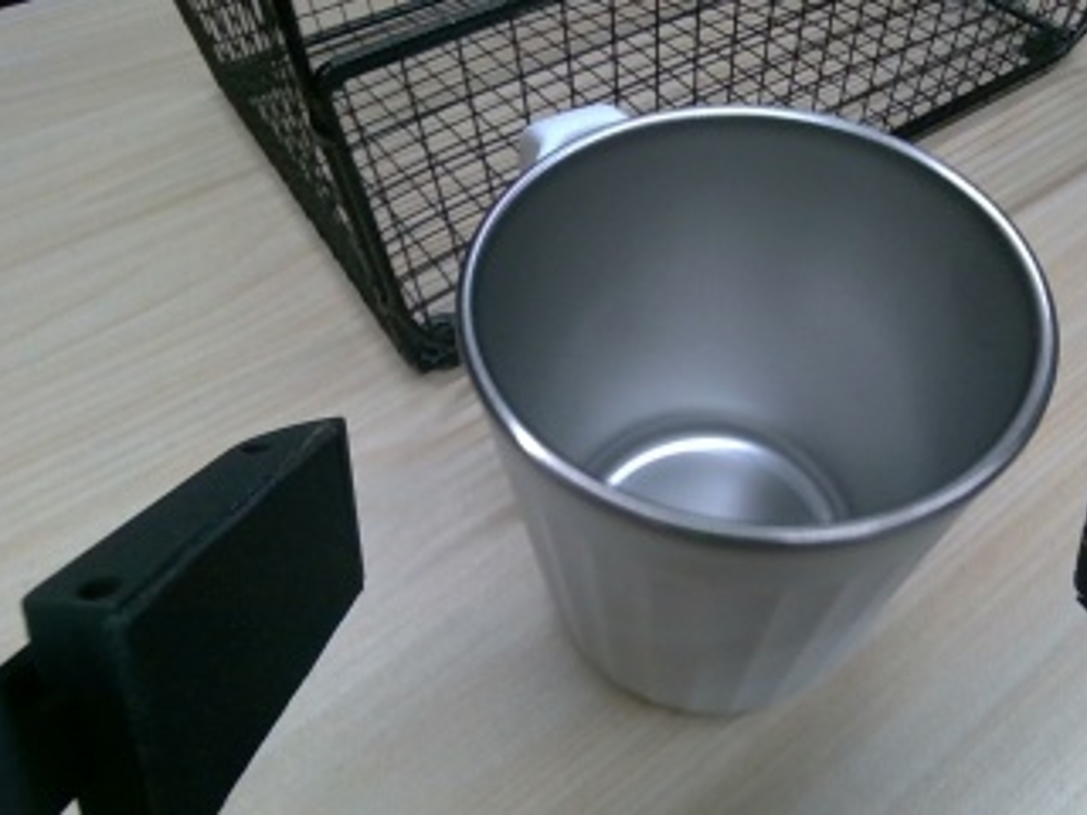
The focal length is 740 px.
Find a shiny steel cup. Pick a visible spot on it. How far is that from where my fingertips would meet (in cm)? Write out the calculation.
Where the fingertips would meet: at (715, 456), depth ~ 11.4 cm
Shiny steel cup: at (759, 327), depth ~ 17.1 cm
Forward = object depth - fingertip depth = 17.1 - 11.4 = 5.7 cm
Right of the fingertips ~ 1.5 cm
Down from the fingertips ~ -2.6 cm
Straight-line distance = sqrt(forward**2 + right**2 + down**2) = sqrt(5.7**2 + 1.5**2 + (-2.6)**2) = 6.4 cm
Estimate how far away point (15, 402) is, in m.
0.22
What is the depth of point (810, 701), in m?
0.17
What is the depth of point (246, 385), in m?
0.22
